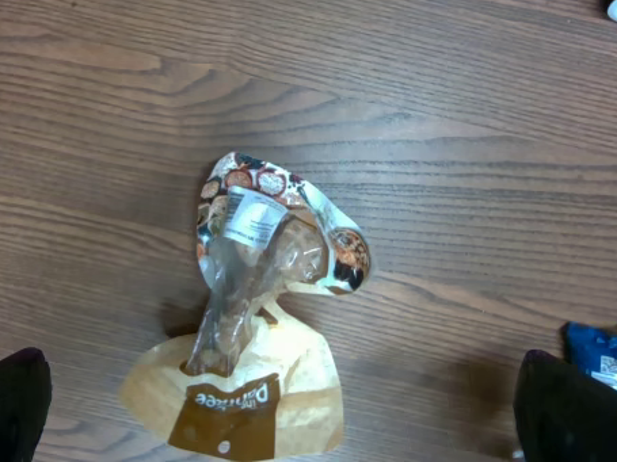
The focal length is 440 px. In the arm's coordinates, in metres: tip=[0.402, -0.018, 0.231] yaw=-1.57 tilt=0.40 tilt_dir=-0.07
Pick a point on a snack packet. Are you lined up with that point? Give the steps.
Snack packet: pixel (229, 389)
Where the gripper would land: (265, 255)
Gap right in the picture: about -0.023 m
Gap up in the picture: about -0.089 m
Picture right, in the arm's axes = (cos(yaw), sin(yaw)) = (cos(-1.57), sin(-1.57)) = (0.001, -1.000)
Picture up, in the arm's axes = (-sin(yaw), cos(yaw)) = (1.000, 0.001)
Move = gap right * picture right + gap up * picture up = -0.023 * (0.001, -1.000) + (-0.089) * (1.000, 0.001) = (-0.089, 0.023) m
New position = tip + move = (0.402, -0.018) + (-0.089, 0.023) = (0.313, 0.005) m
Distance to move = sqrt((-0.089)^2 + 0.023^2) = 0.092 m
Lined up (within 0.02 m)? 0.092 >= 0.02, so no
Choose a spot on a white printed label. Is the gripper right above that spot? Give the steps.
White printed label: pixel (254, 216)
Where the gripper would land: (265, 255)
Gap right in the picture: about -0.008 m
Gap up in the picture: about 0.025 m
Picture right, in the arm's axes = (cos(yaw), sin(yaw)) = (cos(-1.57), sin(-1.57)) = (0.001, -1.000)
Picture up, in the arm's axes = (-sin(yaw), cos(yaw)) = (1.000, 0.001)
Move = gap right * picture right + gap up * picture up = -0.008 * (0.001, -1.000) + 0.025 * (1.000, 0.001) = (0.025, 0.008) m
New position = tip + move = (0.402, -0.018) + (0.025, 0.008) = (0.427, -0.010) m
Distance to move = sqrt(0.025^2 + 0.008^2) = 0.026 m
Lined up (within 0.02 m)? 0.026 >= 0.02, so no
